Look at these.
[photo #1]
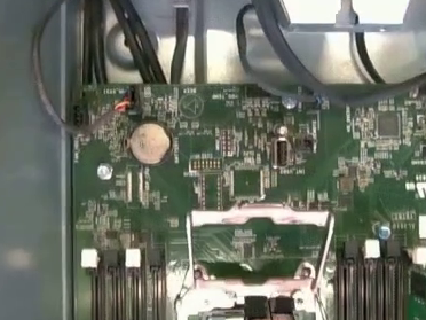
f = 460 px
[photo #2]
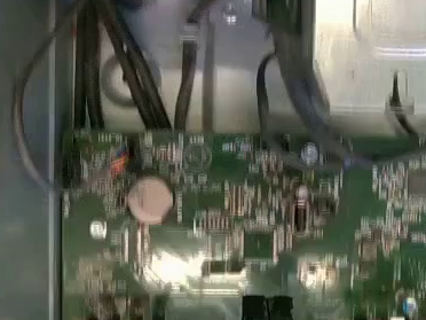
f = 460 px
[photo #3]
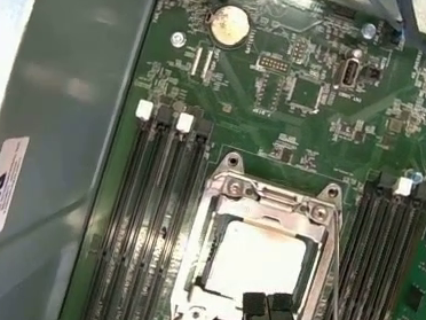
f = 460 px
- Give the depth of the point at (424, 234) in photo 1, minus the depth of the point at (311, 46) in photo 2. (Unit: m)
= 0.111
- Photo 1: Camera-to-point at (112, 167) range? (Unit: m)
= 0.235
